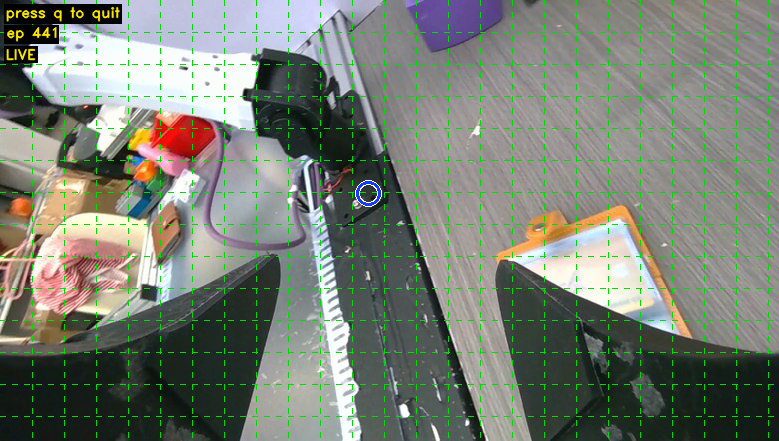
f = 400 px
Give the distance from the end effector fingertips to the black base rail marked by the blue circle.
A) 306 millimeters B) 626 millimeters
A)
